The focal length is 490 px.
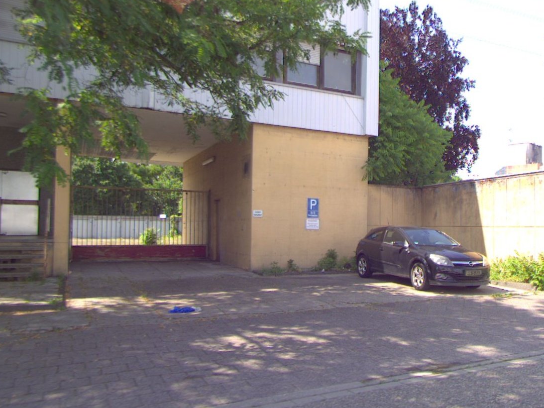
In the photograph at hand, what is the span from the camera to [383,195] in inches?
647

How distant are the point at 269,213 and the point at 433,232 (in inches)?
212

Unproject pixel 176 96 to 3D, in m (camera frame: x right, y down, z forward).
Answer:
(-2.04, -2.27, 11.25)

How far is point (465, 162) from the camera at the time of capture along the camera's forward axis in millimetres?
29830

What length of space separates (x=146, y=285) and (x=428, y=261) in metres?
6.37

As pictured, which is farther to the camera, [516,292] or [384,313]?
[516,292]

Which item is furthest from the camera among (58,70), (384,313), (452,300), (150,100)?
(150,100)

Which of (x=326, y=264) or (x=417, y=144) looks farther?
(x=417, y=144)

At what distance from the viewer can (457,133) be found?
3173cm

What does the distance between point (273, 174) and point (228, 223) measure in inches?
103

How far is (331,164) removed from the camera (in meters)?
15.4

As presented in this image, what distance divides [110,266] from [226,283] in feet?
16.4

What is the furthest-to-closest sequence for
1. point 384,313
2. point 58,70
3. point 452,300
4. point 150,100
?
point 150,100 > point 452,300 > point 384,313 > point 58,70

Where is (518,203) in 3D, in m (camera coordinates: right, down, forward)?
(6.53, -0.03, 12.26)

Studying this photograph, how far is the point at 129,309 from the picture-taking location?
28.1 ft

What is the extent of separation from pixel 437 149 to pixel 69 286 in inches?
528

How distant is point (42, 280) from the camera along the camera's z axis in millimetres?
11267

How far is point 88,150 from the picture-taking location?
6.22 metres

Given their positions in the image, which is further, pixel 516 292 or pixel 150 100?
pixel 150 100

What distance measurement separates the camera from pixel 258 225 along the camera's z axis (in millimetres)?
14508

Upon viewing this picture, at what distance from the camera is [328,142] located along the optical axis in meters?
15.4

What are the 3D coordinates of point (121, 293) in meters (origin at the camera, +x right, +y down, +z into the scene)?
(-2.95, 1.72, 10.26)

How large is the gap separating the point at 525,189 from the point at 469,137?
60.6 ft
